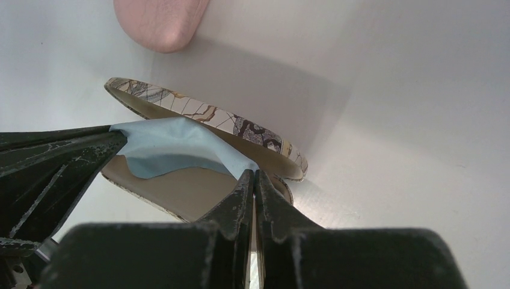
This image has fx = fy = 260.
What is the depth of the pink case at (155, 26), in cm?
19.4
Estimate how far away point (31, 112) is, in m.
0.305
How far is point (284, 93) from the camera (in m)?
0.189
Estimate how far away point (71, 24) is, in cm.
25.0
